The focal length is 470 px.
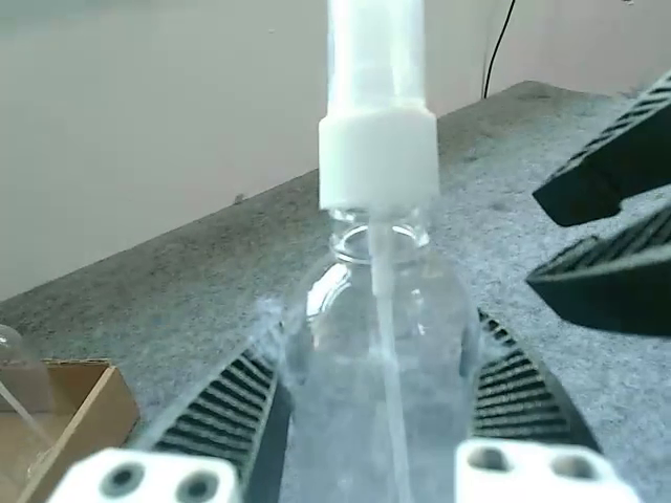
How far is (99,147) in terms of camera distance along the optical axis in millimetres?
424

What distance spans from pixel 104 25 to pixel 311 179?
24.3 cm

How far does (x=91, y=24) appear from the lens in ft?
1.275

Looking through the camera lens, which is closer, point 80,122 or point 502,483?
point 502,483

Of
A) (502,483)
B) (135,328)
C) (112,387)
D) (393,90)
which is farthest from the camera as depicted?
(135,328)

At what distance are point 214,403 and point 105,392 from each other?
193mm

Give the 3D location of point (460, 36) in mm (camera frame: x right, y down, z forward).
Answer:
(161, -274, 609)

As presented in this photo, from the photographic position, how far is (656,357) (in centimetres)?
26.2

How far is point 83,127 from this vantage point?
41.2 centimetres

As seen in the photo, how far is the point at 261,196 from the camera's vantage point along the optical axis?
52.1 centimetres

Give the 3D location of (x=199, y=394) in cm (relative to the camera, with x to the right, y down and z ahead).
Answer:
(-2.8, 3.0, 9.8)

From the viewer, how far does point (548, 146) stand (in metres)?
0.514

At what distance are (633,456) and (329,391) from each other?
0.196m

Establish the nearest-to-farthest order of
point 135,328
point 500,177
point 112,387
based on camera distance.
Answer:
1. point 112,387
2. point 135,328
3. point 500,177

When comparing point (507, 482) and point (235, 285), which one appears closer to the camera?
point (507, 482)

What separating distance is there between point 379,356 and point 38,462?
10.42 inches

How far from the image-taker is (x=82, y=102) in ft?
1.328

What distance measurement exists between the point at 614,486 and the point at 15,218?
0.466 meters

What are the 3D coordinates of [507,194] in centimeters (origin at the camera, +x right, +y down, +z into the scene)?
(16.1, -5.2, 44.1)

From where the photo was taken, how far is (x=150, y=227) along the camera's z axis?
475 millimetres

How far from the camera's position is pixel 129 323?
0.368 meters

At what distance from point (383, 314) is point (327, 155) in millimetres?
35

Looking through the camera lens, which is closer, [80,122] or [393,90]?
[393,90]
